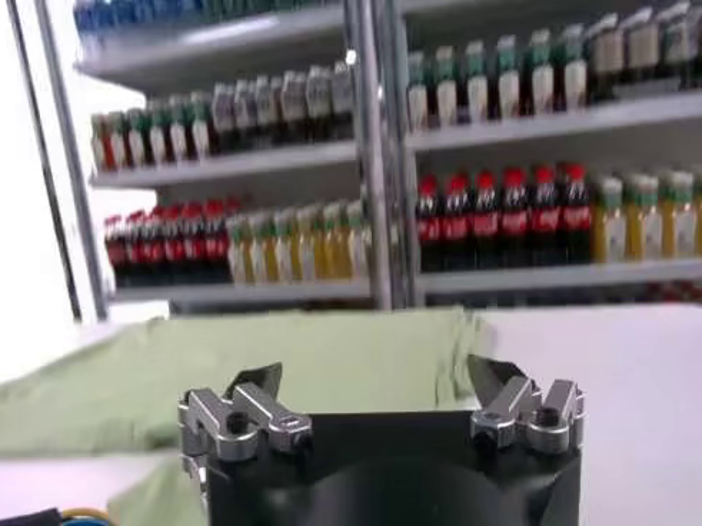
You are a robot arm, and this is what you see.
[INFO] the surface at x=662, y=498 vs the surface at x=188, y=368 nearer: surface at x=662, y=498
[INFO] the surface at x=545, y=359 z-depth (m): 0.385
[INFO] the surface at x=146, y=372 depth value (m): 0.433
[INFO] front-most of the surface at x=451, y=402, the surface at x=195, y=353: surface at x=451, y=402
[INFO] camera range to the surface at x=631, y=460 (m): 0.276
